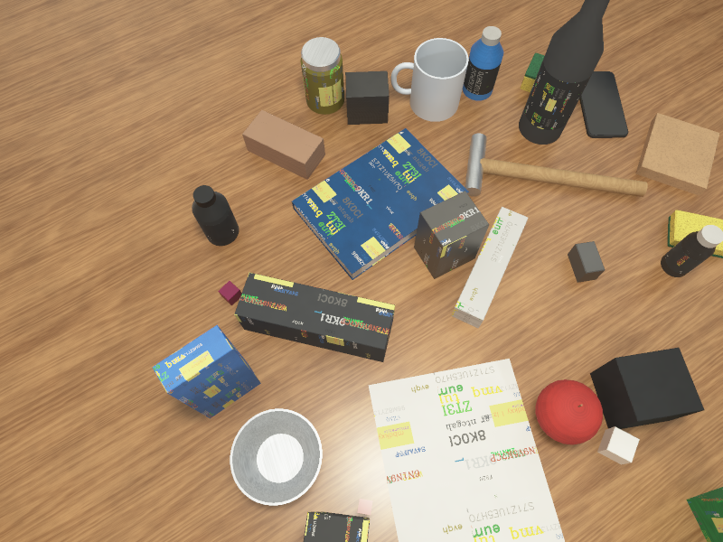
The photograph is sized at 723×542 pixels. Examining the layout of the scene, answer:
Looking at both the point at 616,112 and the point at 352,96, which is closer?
the point at 352,96

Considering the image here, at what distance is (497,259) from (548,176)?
190 millimetres

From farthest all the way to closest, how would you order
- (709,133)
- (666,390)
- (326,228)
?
(709,133) > (326,228) > (666,390)

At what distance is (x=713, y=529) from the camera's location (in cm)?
68.1

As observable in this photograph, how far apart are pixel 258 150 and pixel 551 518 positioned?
711 mm

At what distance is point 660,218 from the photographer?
0.89 m

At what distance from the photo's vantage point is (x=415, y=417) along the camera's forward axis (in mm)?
768

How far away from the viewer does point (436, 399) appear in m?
0.78

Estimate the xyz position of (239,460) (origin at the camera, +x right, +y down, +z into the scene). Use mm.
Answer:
(-162, 250, 723)

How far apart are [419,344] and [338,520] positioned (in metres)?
0.34

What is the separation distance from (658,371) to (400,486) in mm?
366

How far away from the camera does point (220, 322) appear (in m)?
0.83

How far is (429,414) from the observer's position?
0.77m

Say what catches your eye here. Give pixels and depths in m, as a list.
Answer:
- bottle (214, 216): 0.804 m
- box (678, 154): 0.914 m
- block (284, 144): 0.900 m

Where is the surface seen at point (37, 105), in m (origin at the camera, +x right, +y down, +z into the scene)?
(-0.591, -0.302, 0.998)

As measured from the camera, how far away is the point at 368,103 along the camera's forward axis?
92.4 centimetres

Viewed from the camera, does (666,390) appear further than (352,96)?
No

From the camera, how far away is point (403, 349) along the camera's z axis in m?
0.81
